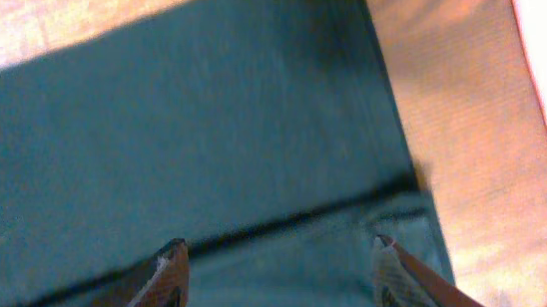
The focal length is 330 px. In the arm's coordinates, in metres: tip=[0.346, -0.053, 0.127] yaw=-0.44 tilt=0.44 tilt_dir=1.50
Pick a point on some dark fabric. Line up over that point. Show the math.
Dark fabric: pixel (202, 125)
Going straight down, the gripper lands at: (310, 190)
Gap right in the picture ≈ -0.082 m
Gap up in the picture ≈ 0.047 m
Picture right, in the arm's axes = (cos(yaw), sin(yaw)) = (cos(-0.44), sin(-0.44)) = (0.905, -0.426)
Picture up, in the arm's axes = (-sin(yaw), cos(yaw)) = (0.426, 0.905)
Move = gap right × picture right + gap up × picture up = -0.082 × (0.905, -0.426) + 0.047 × (0.426, 0.905) = (-0.054, 0.077) m
New position = tip + move = (0.346, -0.053) + (-0.054, 0.077) = (0.292, 0.024) m
Distance to move = √((-0.054)² + 0.077²) = 0.094 m
Lined up before moving (within 0.02 m)? 0.094 ≥ 0.02, so no
